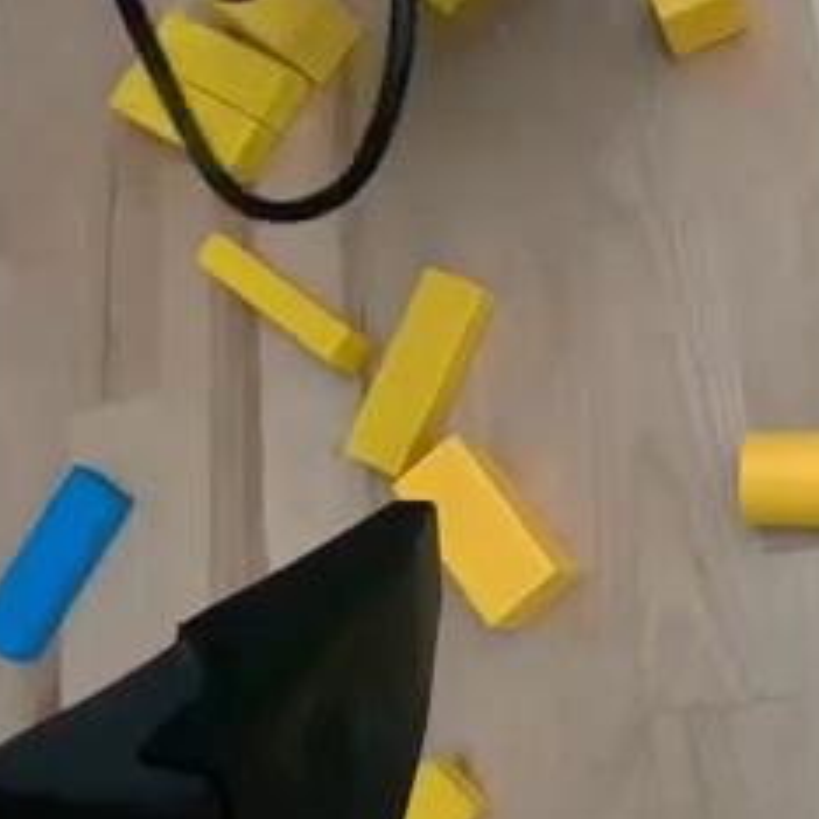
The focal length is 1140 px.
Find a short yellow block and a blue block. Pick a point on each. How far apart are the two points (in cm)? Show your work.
Short yellow block: pixel (512, 568), depth ≈ 36.8 cm
Blue block: pixel (82, 516), depth ≈ 44.0 cm
Gap across the image ≈ 17.2 cm
Depth gap = 44.0 - 36.8 = 7.2 cm
Straight-line distance = √(gap across the image² + depth gap²) = √(17.2² + 7.2²) = 18.6 cm
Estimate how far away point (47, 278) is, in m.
0.488
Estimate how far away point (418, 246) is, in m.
0.439
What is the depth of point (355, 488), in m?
0.422
